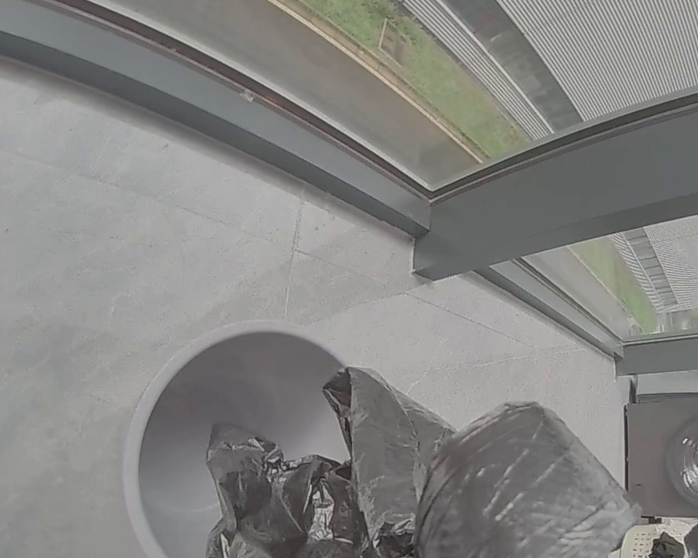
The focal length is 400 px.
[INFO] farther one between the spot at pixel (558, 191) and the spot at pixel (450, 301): the spot at pixel (450, 301)
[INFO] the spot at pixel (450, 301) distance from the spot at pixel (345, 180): 34 centimetres
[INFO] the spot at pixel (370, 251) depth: 71 centimetres
